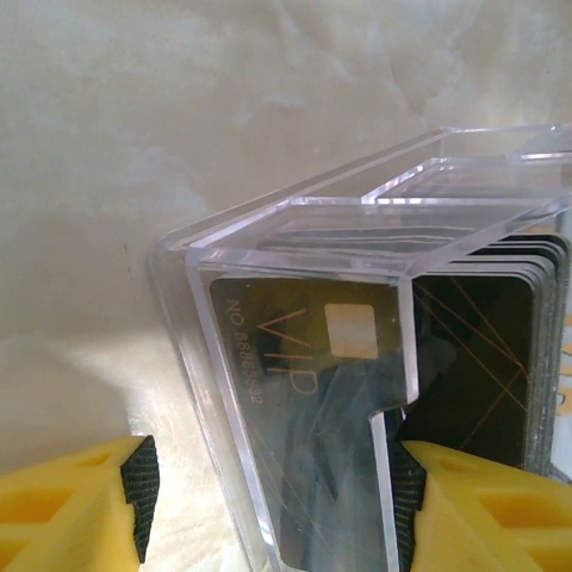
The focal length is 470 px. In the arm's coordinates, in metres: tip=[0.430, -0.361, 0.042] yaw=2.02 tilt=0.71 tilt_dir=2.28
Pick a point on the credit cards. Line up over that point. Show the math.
Credit cards: pixel (303, 393)
Going straight down, the gripper lands at: (258, 448)
Error right in the picture ≈ 0.002 m
Error up in the picture ≈ 0.017 m
Picture right, in the arm's axes = (cos(yaw), sin(yaw)) = (cos(2.02), sin(2.02)) = (-0.434, 0.901)
Picture up, in the arm's axes = (-sin(yaw), cos(yaw)) = (-0.901, -0.434)
Move = error right × picture right + error up × picture up = 0.002 × (-0.434, 0.901) + 0.017 × (-0.901, -0.434) = (-0.016, -0.006) m
Target = tip + move = (0.430, -0.361) + (-0.016, -0.006) = (0.414, -0.367) m
Distance to move = √((-0.016)² + (-0.006)²) = 0.017 m
Already lined up (within 0.02 m)? 0.017 < 0.02, so yes
